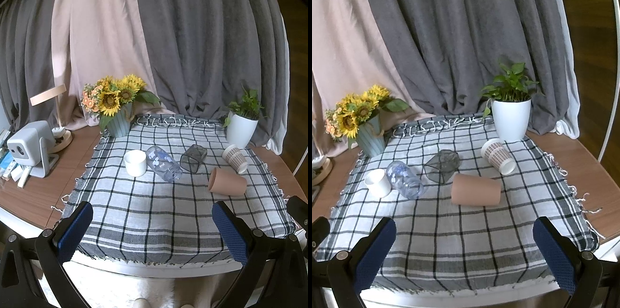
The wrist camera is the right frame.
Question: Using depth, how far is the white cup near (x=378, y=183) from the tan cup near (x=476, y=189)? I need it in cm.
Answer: 26.8 cm

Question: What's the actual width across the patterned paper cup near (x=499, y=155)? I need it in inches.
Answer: 2.3 in

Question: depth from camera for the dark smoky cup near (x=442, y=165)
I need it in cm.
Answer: 55.1 cm

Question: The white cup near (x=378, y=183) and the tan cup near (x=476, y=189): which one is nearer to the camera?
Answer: the tan cup

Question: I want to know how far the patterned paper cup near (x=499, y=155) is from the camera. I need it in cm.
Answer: 47.1 cm

